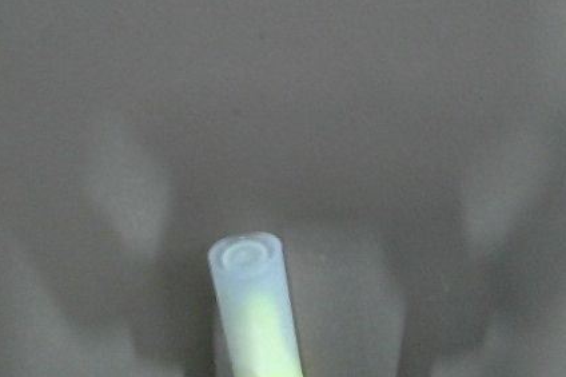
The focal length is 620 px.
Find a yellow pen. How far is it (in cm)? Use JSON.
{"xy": [256, 344], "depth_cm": 13.5}
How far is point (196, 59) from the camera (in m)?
0.12
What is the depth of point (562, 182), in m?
0.14
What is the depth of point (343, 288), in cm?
14.3
